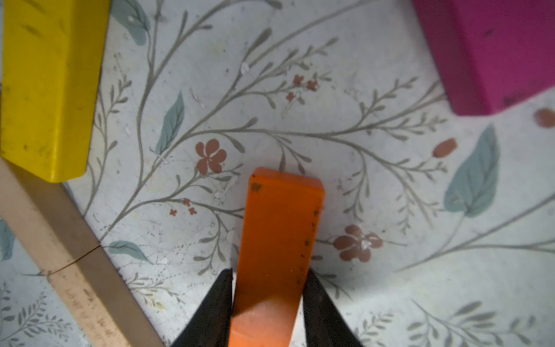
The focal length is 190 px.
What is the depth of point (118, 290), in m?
0.112
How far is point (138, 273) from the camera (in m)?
0.113
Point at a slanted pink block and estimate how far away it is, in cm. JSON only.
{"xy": [490, 39], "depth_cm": 5.4}
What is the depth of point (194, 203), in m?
0.097
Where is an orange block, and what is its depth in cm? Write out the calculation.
Location: (286, 197)
Edges: (239, 256), (308, 266)
Span in the image = sqrt((308 - 239)^2 + (266 - 256)^2) = 70 px
True span: about 2.9 cm
Distance = focal length * true span / span in the image = 190 * 2.9 / 70 = 7.9 cm
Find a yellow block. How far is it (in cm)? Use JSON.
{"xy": [55, 31], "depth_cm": 7.4}
